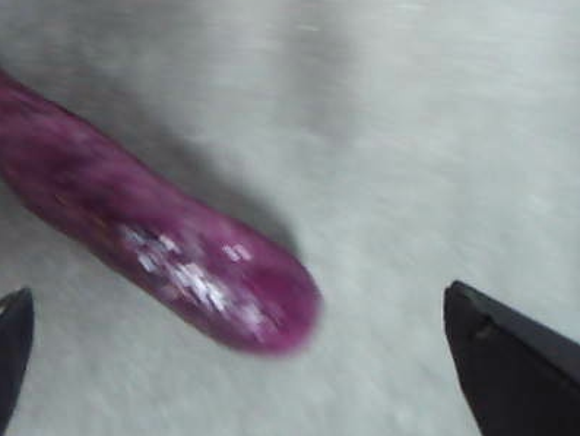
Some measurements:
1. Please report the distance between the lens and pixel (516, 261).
That's 30 cm.
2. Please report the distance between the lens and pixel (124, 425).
That's 24 cm.
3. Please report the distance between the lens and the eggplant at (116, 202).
That's 20 cm.
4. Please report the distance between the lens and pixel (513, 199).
That's 30 cm.
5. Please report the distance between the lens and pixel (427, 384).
That's 28 cm.
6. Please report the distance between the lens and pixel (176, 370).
That's 24 cm.
